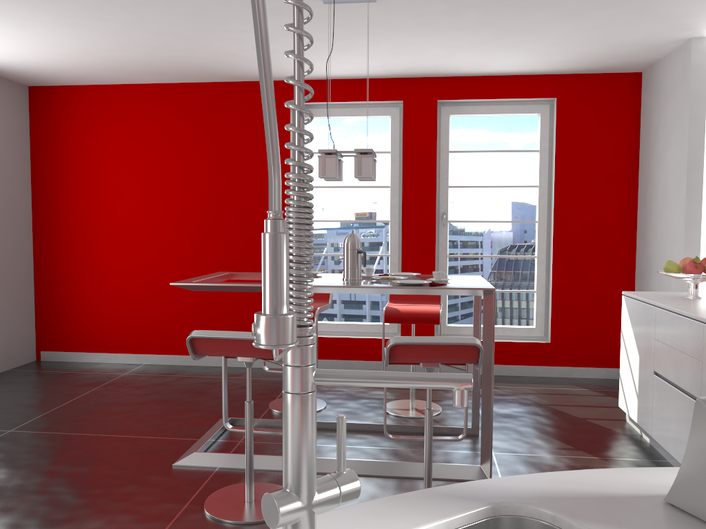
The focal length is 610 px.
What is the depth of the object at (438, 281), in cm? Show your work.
Edge pixels: (426, 280), (448, 281)
Physical size ≈ 12.7 cm
Size in the image = √((448 − 426)² + (281 − 280)²) = 22 px
Distance = focal length × physical size ÷ size in the image = 610 × 12.7 ÷ 22 = 352.1 cm
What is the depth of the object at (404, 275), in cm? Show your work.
Edge pixels: (388, 274), (421, 274)
Physical size ≈ 20.2 cm
Size in the image = 421 − 388 = 33 px
Distance = focal length × physical size ÷ size in the image = 610 × 20.2 ÷ 33 = 373.4 cm
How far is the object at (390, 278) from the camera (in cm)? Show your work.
Edge pixels: (371, 278), (408, 278)
Physical size ≈ 21.1 cm
Size in the image = 408 − 371 = 37 px
Distance = focal length × physical size ÷ size in the image = 610 × 21.1 ÷ 37 = 347.9 cm
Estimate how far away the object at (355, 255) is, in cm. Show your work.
Edge pixels: (352, 231), (351, 285)
Physical size ≈ 30.8 cm
Size in the image = √((352 − 351)² + (285 − 231)²) = 54 px
Distance = focal length × physical size ÷ size in the image = 610 × 30.8 ÷ 54 = 347.9 cm
